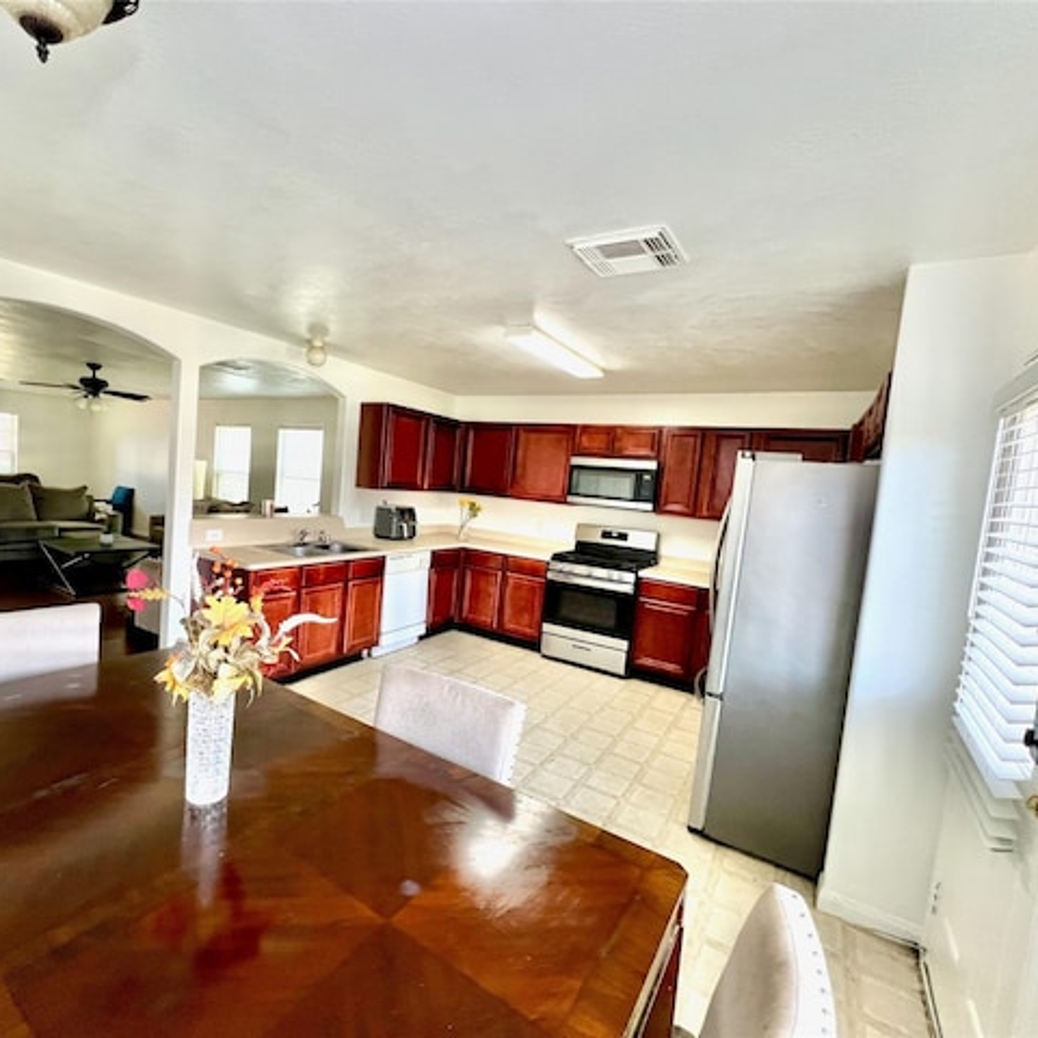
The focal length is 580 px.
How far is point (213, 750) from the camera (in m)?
1.202
